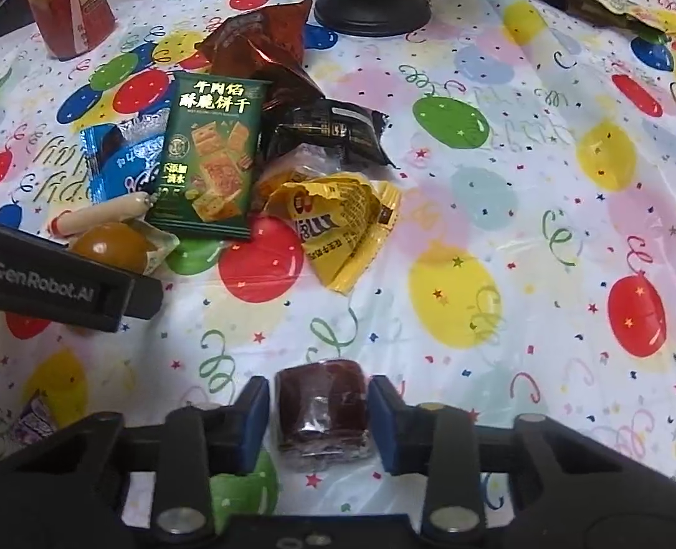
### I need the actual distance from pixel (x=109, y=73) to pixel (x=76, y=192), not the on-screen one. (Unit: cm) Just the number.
13.8

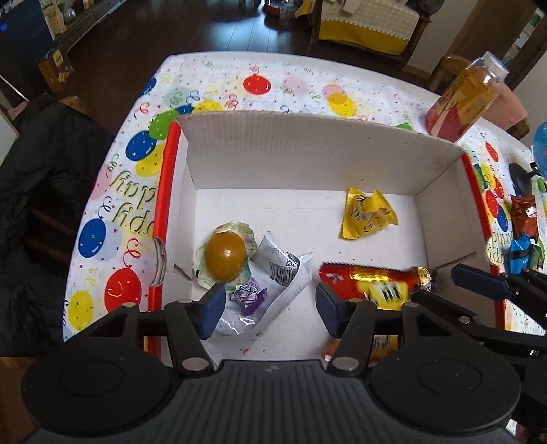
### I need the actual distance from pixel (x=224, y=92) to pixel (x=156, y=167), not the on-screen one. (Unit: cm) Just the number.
14.7

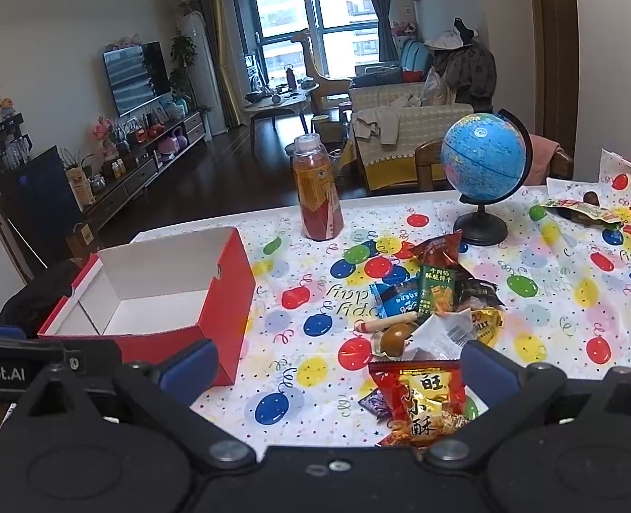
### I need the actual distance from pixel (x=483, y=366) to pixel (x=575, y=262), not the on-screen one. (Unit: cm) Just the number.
48.6

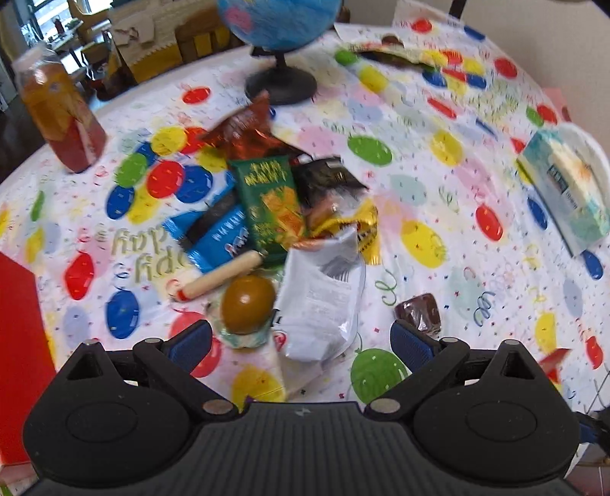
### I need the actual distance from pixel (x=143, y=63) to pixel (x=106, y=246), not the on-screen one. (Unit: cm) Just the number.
169.3

